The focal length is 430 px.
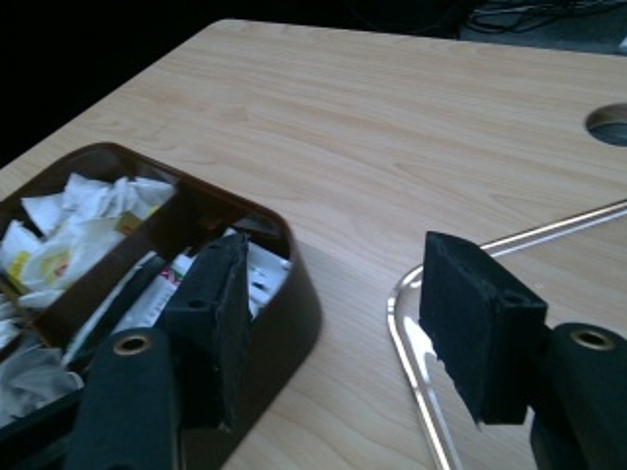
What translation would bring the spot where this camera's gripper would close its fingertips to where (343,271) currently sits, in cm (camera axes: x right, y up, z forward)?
(1.4, -1.5, 16.3)

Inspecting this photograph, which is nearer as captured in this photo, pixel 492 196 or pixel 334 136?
pixel 492 196

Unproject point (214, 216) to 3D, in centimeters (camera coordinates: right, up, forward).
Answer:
(-6.8, 1.3, 29.1)

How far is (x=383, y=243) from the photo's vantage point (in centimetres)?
28.4

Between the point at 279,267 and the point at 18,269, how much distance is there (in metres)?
0.20

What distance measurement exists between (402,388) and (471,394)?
0.487 ft

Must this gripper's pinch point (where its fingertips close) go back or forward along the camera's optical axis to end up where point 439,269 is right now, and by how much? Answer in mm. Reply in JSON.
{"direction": "back", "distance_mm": 20}

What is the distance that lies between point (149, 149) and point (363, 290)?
0.29 m

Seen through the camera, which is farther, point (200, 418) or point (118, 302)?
point (118, 302)

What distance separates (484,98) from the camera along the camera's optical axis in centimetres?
35.8

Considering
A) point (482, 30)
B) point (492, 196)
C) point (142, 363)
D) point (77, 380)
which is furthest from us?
point (482, 30)

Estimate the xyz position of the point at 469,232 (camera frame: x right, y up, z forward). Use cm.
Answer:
(9.9, 0.2, 27.3)

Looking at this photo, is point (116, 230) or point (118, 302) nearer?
point (118, 302)

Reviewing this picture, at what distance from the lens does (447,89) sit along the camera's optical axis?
0.38 metres

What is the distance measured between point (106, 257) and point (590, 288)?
11.00 inches

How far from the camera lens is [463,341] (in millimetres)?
82

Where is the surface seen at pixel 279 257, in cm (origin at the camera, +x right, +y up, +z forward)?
(-2.0, -1.3, 25.0)

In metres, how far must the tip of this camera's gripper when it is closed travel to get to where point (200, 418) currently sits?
0.05

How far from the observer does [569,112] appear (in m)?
0.32

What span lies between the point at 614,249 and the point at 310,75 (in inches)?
12.81

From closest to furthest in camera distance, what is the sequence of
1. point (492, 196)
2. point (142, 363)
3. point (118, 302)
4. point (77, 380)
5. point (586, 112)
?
point (142, 363)
point (77, 380)
point (118, 302)
point (492, 196)
point (586, 112)

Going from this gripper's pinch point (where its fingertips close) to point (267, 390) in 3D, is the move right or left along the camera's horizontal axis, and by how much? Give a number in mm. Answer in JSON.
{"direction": "left", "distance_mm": 30}

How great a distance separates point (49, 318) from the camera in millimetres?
243

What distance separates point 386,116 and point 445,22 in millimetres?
1516

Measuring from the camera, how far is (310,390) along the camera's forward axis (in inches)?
9.01

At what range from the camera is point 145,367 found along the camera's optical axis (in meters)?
0.06

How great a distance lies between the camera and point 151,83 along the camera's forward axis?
54.0 centimetres
